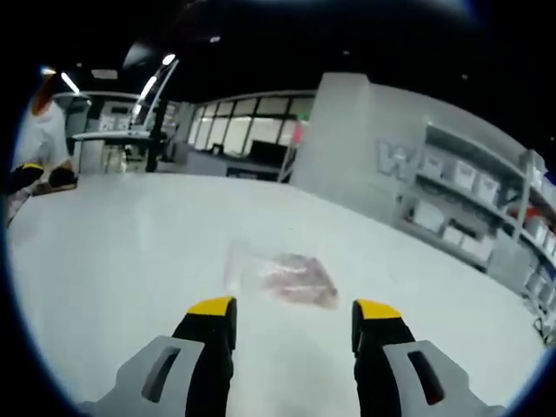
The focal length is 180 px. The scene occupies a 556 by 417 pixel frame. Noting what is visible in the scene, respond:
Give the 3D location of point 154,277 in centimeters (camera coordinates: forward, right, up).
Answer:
(13.8, -13.4, -6.0)

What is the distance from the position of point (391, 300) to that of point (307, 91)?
391.0cm

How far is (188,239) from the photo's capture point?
227mm

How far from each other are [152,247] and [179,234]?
55 mm

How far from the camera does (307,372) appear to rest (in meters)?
0.101

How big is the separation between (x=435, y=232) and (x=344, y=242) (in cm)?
195.9

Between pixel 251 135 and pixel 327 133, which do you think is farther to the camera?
pixel 251 135

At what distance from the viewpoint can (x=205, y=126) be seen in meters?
4.492

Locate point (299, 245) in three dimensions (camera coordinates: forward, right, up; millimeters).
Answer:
(326, 17, -51)

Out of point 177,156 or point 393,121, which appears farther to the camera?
point 177,156

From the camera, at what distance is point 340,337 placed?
0.469 ft

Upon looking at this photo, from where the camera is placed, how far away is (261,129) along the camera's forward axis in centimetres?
391.2

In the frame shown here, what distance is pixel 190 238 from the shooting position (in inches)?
9.14

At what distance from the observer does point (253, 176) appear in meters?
2.419

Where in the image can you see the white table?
[122, 261]

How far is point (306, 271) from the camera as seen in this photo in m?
0.224

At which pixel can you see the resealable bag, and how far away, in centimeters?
(282, 278), 21.4 centimeters

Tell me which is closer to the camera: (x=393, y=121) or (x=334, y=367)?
(x=334, y=367)

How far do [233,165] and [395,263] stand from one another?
2074mm
